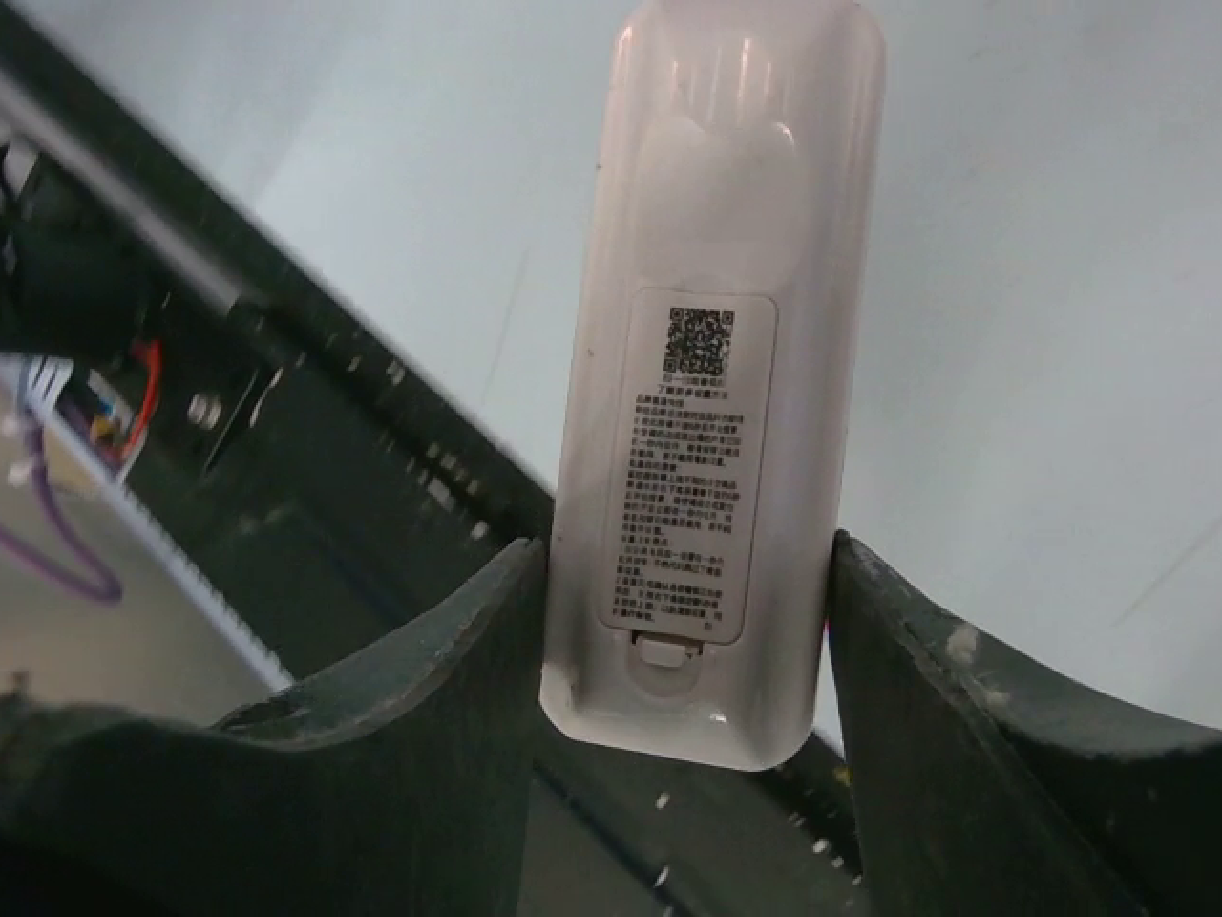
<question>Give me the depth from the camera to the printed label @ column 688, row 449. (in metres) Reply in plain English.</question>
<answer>I'd estimate 0.130m.</answer>
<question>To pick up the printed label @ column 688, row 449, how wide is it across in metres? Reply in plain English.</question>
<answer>Around 0.023m across.</answer>
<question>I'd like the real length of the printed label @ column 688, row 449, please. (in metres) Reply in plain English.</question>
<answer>It measures roughly 0.054m.</answer>
